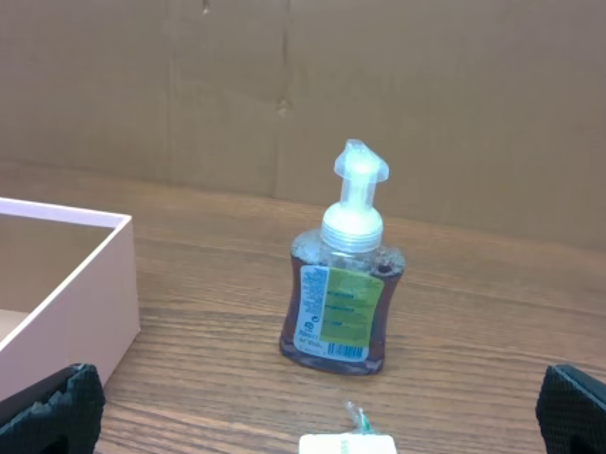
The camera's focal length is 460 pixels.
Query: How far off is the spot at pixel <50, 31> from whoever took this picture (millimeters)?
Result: Around 577 mm
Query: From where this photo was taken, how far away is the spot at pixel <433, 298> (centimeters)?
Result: Around 46.0 cm
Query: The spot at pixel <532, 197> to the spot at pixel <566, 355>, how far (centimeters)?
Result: Around 25.3 cm
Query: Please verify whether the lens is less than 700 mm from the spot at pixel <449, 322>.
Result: Yes
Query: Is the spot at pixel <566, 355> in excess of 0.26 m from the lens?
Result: Yes
